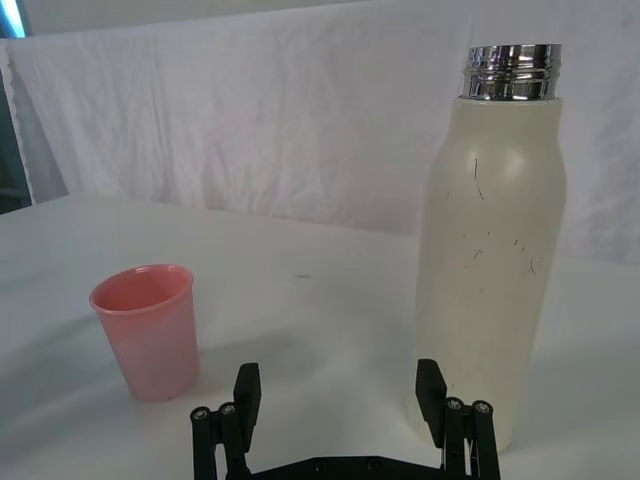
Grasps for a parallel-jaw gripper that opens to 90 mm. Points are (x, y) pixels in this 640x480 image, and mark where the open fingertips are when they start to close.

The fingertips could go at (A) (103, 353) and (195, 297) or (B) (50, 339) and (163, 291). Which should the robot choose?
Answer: A

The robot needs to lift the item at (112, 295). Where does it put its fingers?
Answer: [[84, 340], [212, 303]]

